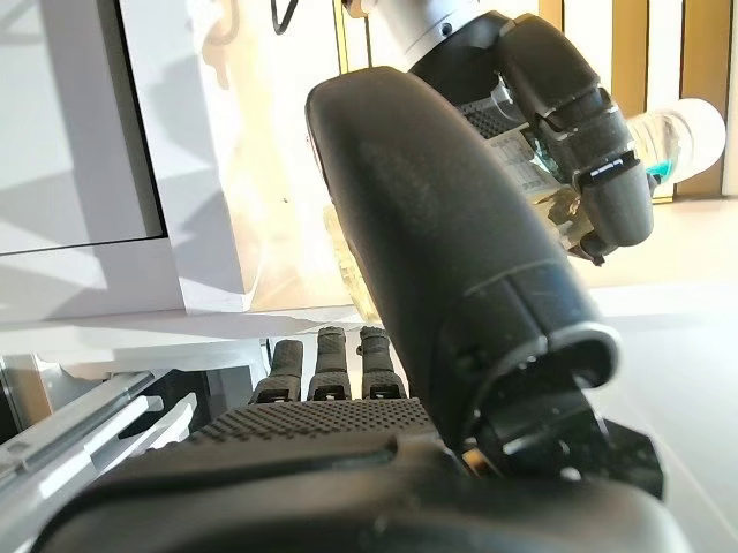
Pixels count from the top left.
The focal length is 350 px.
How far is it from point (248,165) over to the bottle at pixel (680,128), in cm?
23.6 cm
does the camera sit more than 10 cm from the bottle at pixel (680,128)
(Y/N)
Y
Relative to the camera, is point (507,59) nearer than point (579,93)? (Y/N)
N
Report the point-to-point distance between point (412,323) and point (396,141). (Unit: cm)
3.4 cm
